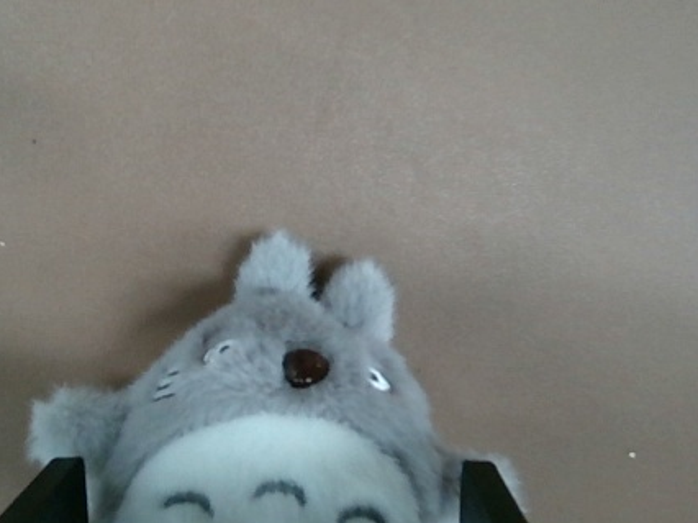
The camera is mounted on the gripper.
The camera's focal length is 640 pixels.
camera to the small grey plush toy located at column 272, row 477 distance pls
[centimeters] Digits only.

13.4

